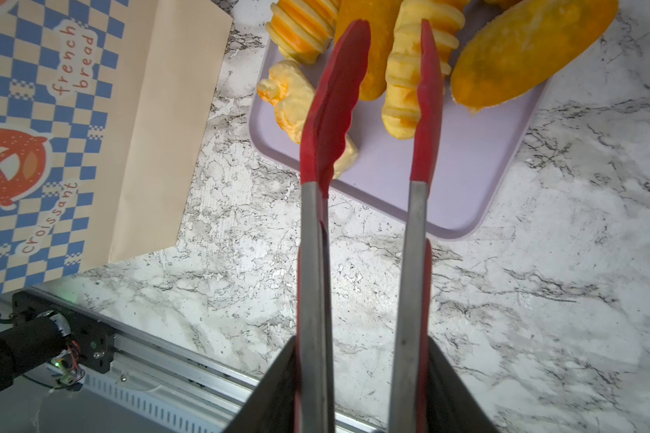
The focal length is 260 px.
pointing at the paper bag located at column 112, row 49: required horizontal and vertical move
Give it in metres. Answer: left by 0.217 m and up by 0.099 m
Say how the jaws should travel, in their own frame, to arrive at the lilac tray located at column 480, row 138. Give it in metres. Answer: right by 0.111 m, up by 0.028 m and forward by 0.192 m
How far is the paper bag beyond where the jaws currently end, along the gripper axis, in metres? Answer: 0.190 m
